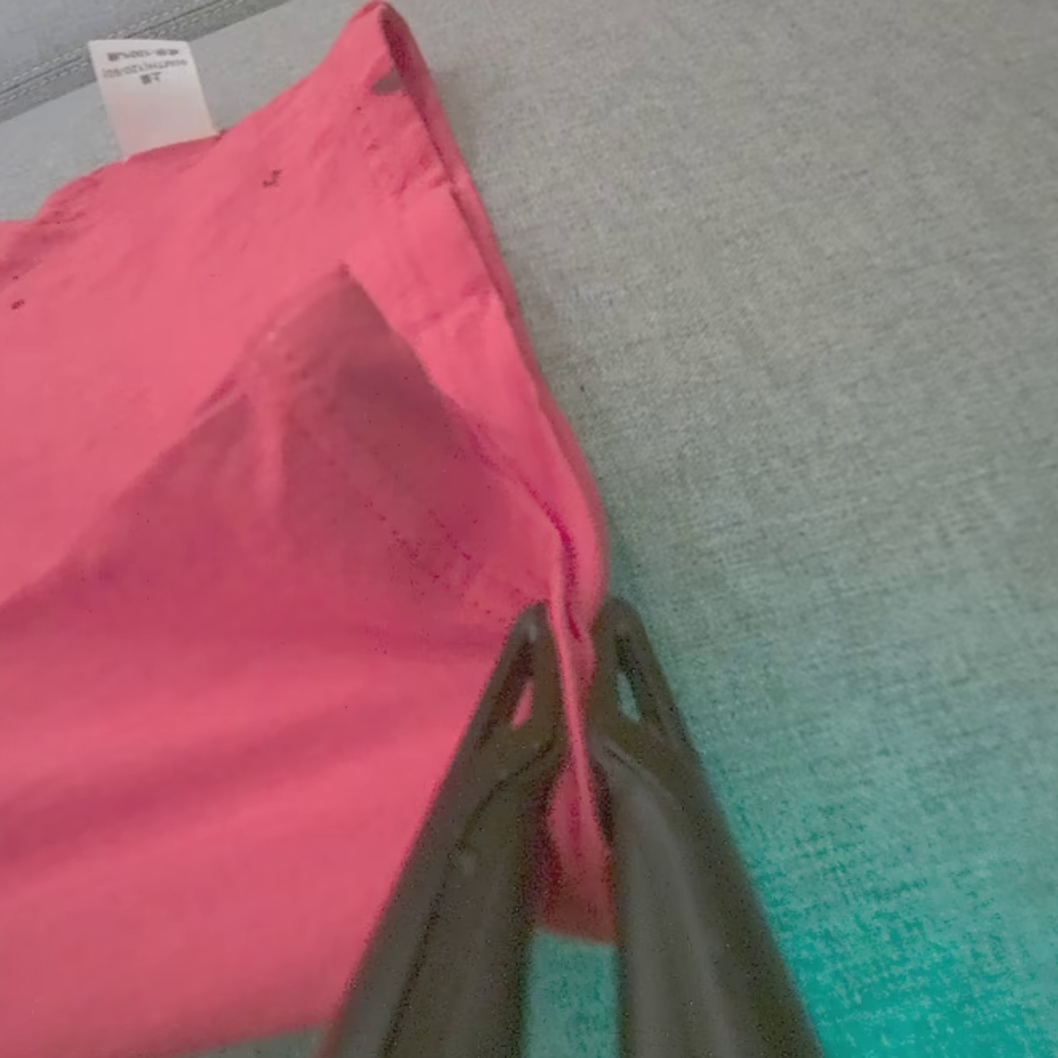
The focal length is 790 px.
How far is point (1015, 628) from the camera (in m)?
0.114
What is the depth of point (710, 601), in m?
0.124
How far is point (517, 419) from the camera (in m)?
0.131
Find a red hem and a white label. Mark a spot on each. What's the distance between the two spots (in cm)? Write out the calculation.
Red hem: pixel (582, 576), depth ≈ 11.1 cm
White label: pixel (151, 90), depth ≈ 21.3 cm
Offset across the image ≈ 17.7 cm
Depth offset = 21.3 - 11.1 = 10.2 cm
Total distance = √(offset across the image² + depth offset²) = √(17.7² + 10.2²) = 20.4 cm
